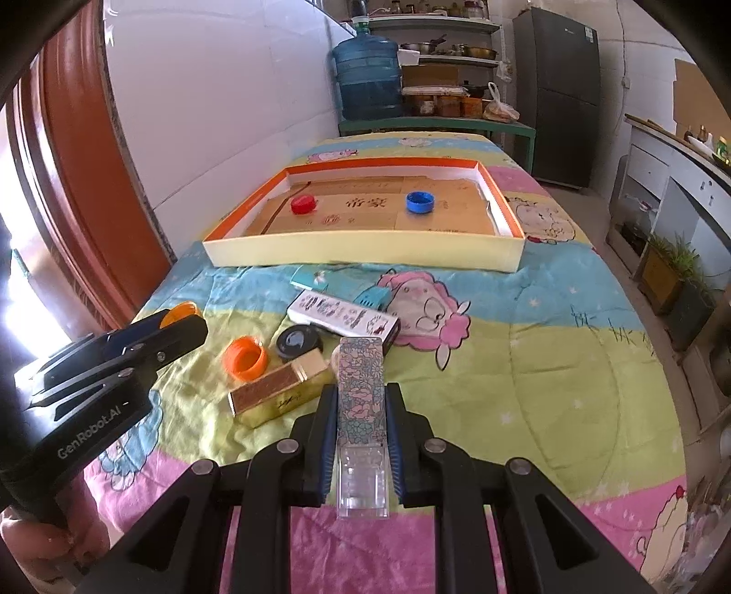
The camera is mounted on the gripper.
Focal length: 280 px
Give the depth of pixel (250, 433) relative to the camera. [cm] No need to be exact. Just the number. 14
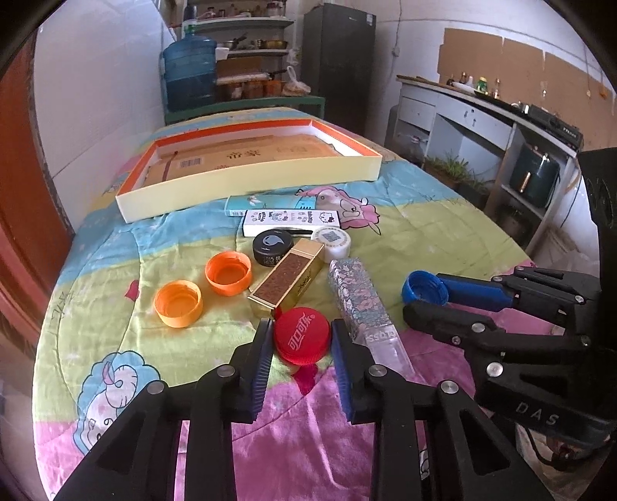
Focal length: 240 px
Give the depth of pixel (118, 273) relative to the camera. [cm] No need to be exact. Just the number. 15
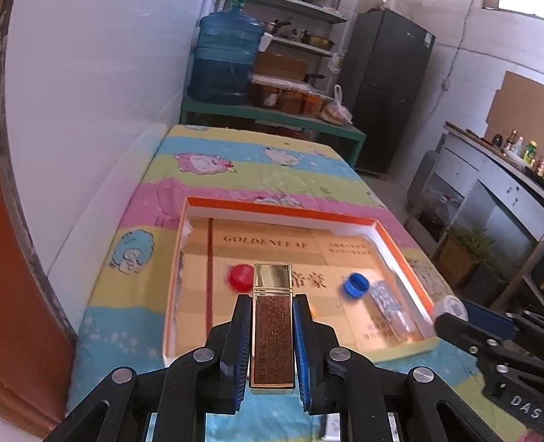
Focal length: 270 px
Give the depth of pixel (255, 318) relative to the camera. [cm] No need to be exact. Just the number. 11
